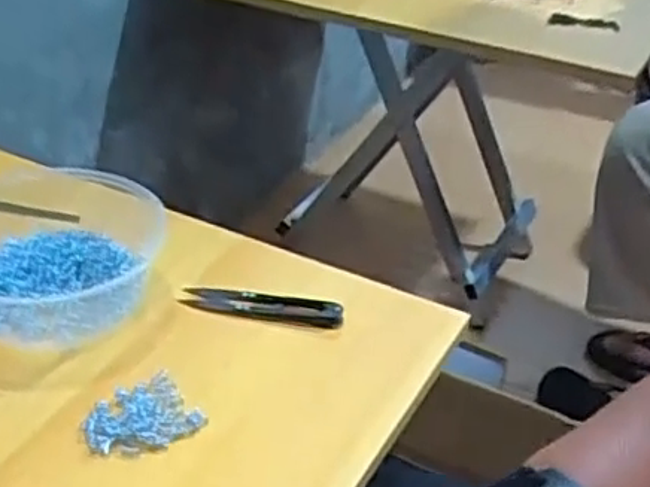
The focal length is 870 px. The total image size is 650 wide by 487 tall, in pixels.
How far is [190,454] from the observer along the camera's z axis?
447 mm

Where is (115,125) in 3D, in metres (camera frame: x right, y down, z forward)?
(-0.289, -0.161, 1.203)

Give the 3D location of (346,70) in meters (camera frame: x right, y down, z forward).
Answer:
(0.034, -0.313, 1.667)

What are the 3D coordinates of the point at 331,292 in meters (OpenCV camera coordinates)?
(0.004, 0.032, 0.569)

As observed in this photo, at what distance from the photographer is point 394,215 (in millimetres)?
1739

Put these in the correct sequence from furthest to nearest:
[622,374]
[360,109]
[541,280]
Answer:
[360,109], [541,280], [622,374]

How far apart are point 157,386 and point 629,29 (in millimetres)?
750

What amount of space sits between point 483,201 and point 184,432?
1.211 metres

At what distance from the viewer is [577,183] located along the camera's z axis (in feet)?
5.721

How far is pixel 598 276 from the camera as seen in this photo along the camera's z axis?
0.949 metres

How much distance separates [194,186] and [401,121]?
1.145ft

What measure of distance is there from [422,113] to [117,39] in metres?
0.504

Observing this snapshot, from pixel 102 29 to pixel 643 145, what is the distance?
2.011ft

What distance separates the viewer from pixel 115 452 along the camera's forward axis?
444mm

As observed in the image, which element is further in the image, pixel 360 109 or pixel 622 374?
pixel 360 109

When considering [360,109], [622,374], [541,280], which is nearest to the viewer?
[622,374]

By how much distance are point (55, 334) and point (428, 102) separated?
0.940 m

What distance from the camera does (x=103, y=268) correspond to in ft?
1.830

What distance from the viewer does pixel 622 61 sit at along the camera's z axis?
38.03 inches

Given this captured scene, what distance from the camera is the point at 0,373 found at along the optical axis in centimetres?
48.7

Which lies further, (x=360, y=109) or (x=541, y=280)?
(x=360, y=109)

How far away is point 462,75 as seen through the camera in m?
1.386
